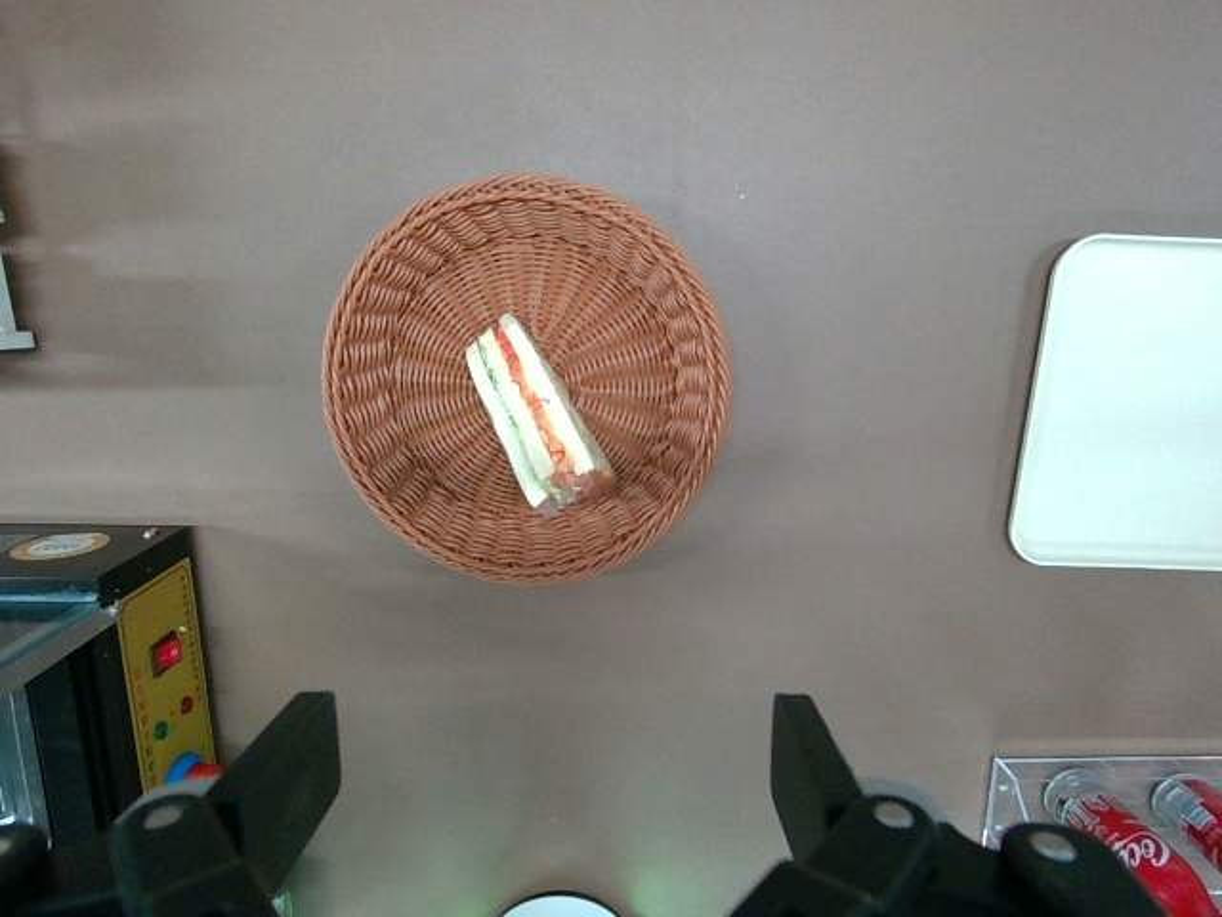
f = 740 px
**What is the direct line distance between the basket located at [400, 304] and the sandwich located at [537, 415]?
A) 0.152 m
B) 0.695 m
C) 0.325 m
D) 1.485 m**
A

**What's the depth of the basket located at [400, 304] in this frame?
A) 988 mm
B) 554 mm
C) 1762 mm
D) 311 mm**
B

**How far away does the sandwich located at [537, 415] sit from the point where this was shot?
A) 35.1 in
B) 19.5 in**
B

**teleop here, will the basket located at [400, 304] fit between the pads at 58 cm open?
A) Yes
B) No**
A

